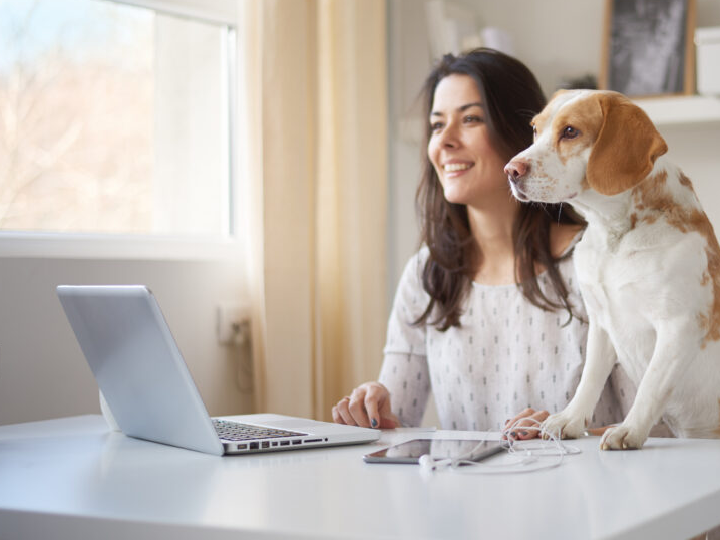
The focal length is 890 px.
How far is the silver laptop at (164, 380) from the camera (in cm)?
106.2
